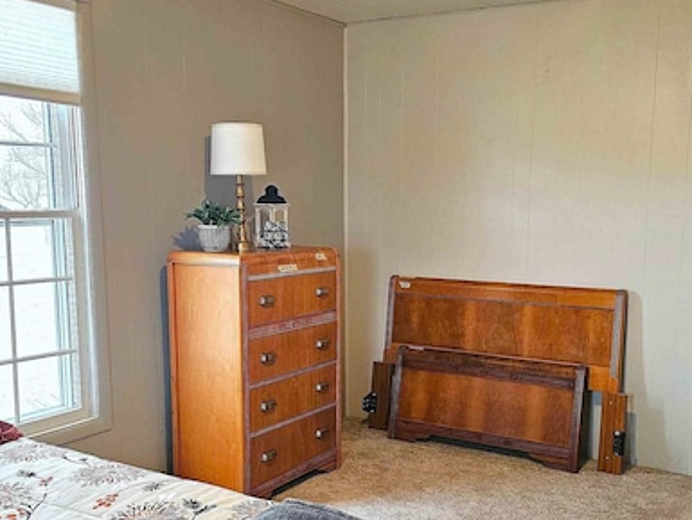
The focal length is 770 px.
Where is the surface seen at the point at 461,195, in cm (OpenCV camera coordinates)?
(68, -38, 455)

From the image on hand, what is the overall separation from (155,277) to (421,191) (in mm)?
1743

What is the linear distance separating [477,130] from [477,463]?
188 centimetres

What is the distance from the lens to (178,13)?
377cm

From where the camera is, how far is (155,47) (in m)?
3.67

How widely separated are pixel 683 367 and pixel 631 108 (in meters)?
1.38

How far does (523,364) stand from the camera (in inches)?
165

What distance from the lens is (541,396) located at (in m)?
4.09

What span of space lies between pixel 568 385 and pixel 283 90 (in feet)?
7.38

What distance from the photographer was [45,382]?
3355mm

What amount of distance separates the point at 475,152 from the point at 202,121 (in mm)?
1555

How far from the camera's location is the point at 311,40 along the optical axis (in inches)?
182

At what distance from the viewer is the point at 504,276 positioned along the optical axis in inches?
174

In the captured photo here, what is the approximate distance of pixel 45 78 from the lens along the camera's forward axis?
127 inches

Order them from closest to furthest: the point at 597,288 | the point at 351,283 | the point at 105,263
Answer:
the point at 105,263 < the point at 597,288 < the point at 351,283

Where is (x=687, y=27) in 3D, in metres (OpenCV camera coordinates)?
(1.70, -1.15, 3.79)

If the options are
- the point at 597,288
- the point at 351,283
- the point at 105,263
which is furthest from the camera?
the point at 351,283

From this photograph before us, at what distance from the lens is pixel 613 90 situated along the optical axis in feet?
13.2

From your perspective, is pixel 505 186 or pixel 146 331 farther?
pixel 505 186

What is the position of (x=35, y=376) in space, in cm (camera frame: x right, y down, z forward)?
(-128, 49, 332)

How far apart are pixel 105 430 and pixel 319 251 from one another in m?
1.28

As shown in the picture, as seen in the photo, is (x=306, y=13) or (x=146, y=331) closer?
(x=146, y=331)
